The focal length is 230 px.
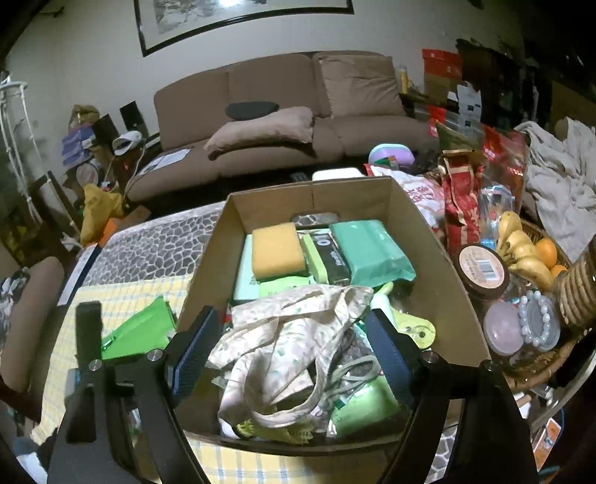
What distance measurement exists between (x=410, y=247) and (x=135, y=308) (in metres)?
0.538

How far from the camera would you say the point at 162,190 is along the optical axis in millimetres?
1067

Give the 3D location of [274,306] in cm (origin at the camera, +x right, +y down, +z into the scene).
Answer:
(-2.0, 6.6, 24.9)

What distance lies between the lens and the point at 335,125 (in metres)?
1.171

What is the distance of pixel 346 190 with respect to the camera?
14.01 inches

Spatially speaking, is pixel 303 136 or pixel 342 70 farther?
pixel 342 70

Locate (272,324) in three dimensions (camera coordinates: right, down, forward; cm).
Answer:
(-1.9, 7.1, 20.4)

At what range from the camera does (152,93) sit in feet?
4.172

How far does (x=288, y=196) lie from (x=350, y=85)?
1356 mm

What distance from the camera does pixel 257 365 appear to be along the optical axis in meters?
0.165

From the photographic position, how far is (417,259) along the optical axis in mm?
276

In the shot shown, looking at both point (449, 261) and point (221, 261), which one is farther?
point (221, 261)

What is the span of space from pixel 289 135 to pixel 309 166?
0.193 meters

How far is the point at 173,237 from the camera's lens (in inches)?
22.79

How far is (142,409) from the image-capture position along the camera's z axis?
0.044 metres

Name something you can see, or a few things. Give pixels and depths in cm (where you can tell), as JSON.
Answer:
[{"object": "green pouch", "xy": [138, 331], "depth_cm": 32.5}, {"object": "bead bracelet", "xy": [536, 320]}, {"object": "floral cloth bag", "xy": [291, 335], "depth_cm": 19.6}, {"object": "brown sofa", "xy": [279, 112], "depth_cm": 104.8}, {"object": "chair seat", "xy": [30, 298]}, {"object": "box", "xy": [428, 261], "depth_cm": 24.5}]

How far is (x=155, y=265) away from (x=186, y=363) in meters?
0.530

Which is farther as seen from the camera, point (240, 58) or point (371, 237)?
point (240, 58)
